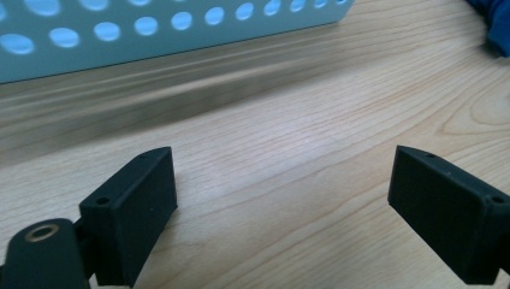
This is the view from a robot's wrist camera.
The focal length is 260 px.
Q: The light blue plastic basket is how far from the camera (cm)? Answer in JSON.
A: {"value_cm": 9.4}
